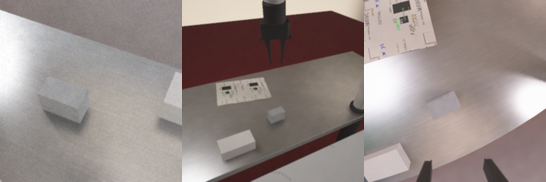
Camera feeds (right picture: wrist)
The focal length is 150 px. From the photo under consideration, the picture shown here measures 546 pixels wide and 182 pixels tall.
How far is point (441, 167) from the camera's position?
1.017 meters

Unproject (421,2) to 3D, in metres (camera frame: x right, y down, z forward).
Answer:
(-0.096, -0.263, 0.388)

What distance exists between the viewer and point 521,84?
44.3cm

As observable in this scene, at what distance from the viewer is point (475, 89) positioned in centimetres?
41.8

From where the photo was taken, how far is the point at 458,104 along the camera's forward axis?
0.361 m

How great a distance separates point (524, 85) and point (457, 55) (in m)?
0.233

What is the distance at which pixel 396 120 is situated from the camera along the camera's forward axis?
384mm

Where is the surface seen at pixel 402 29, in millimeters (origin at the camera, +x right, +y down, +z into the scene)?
(-145, -175, 382)

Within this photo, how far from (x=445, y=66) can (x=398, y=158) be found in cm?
27.2

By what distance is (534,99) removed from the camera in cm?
45.3

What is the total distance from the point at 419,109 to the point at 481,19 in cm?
31.8

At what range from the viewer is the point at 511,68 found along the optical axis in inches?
17.15

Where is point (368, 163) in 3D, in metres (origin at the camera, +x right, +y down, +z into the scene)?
(-0.229, 0.197, 0.325)

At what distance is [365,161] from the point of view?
324 mm

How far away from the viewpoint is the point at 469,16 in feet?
1.352
